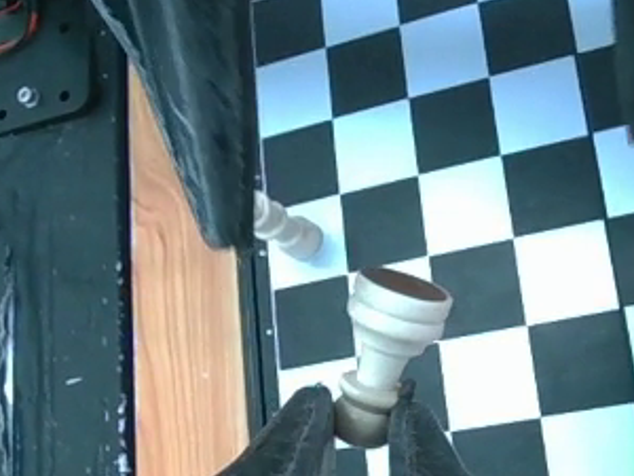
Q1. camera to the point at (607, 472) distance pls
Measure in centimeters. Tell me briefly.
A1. That's 31.5 centimeters.

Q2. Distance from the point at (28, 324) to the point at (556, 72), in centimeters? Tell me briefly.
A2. About 28.4 centimeters, straight-line.

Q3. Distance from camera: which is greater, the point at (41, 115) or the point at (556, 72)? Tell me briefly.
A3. The point at (41, 115) is further away.

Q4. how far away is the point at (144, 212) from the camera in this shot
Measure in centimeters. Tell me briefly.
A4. About 45.9 centimeters from the camera.

